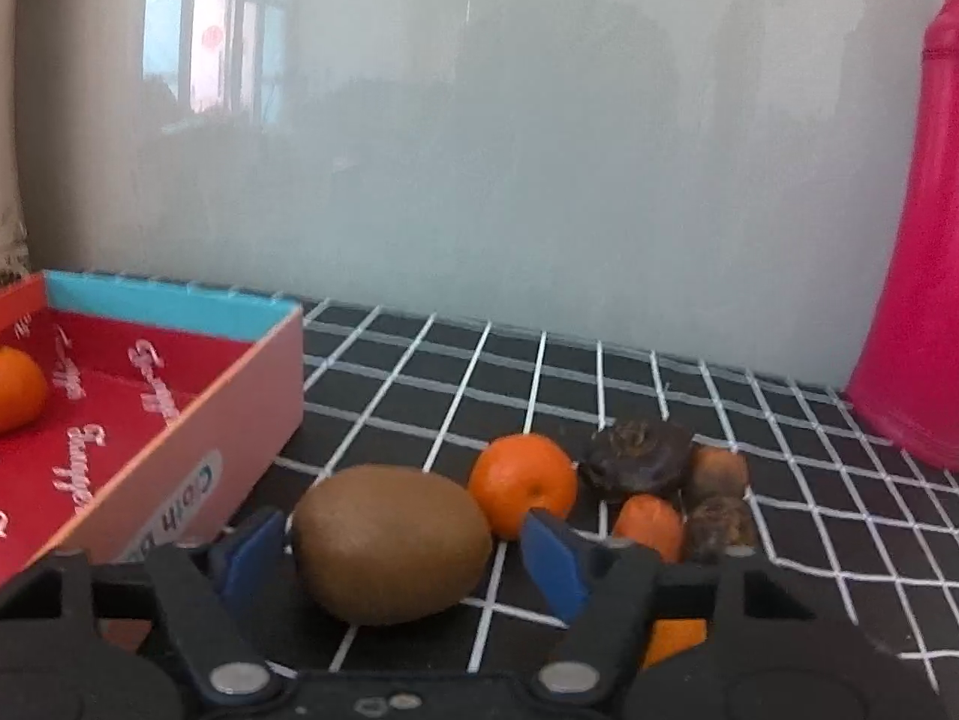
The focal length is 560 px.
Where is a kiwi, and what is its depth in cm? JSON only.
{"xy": [389, 544], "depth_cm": 14.8}
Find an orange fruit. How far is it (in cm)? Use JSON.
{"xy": [9, 388], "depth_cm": 20.9}
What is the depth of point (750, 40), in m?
0.278
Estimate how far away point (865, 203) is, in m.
0.297
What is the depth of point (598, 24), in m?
0.307
